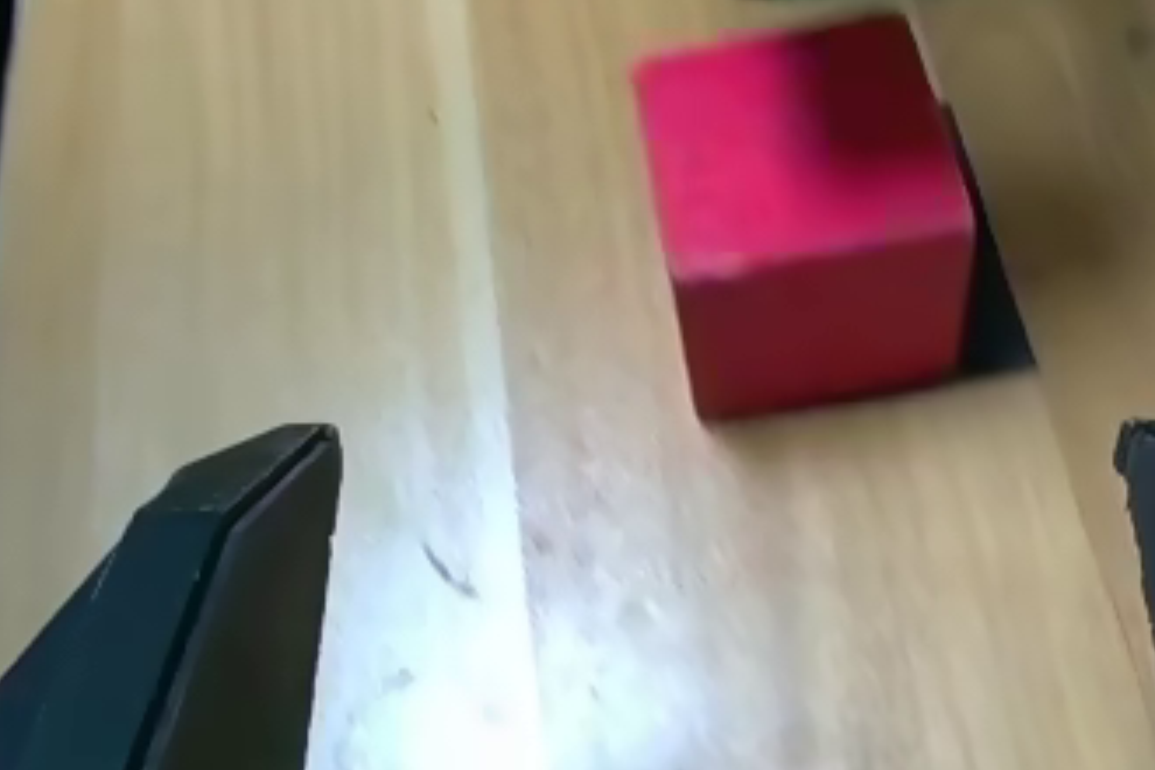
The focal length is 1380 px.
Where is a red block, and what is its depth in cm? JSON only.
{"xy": [820, 229], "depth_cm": 17.6}
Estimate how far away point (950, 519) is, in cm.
19.4
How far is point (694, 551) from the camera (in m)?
0.20
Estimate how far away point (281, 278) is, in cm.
23.1
